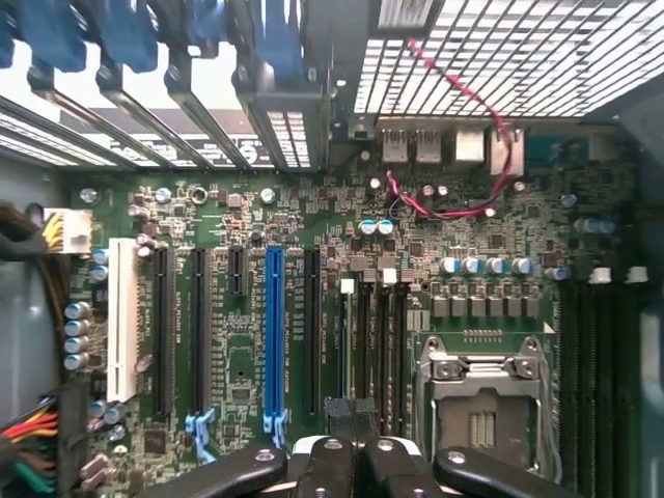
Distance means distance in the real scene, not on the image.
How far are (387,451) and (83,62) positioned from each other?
0.134 meters

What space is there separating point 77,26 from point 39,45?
0.44 inches

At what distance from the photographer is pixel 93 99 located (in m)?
0.130

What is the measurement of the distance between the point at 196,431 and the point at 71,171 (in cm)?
15.9

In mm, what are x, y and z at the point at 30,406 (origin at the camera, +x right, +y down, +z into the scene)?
(-154, 78, 207)

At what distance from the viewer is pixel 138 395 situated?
22.7 centimetres

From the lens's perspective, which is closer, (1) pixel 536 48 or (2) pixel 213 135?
(1) pixel 536 48

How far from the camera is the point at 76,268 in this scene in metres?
0.228

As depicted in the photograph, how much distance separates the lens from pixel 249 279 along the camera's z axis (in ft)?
0.755

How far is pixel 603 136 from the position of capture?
0.694 ft

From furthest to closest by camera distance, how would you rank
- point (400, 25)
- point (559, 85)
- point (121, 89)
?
point (559, 85), point (121, 89), point (400, 25)

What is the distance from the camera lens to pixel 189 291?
0.229 m

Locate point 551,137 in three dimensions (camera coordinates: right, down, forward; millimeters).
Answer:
(120, -63, 221)

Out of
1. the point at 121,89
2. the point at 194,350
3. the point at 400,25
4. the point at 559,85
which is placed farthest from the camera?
the point at 194,350

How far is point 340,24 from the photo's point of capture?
114 millimetres

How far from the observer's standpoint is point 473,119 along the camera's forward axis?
0.649 feet

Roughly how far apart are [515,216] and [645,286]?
8.3 cm

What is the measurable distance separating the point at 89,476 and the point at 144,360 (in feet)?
0.223

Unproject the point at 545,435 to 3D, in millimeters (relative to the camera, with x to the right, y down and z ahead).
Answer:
(121, 103, 229)

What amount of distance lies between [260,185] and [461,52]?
130 millimetres

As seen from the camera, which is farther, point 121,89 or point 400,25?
point 121,89

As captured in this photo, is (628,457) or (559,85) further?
(628,457)

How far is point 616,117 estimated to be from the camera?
190 millimetres
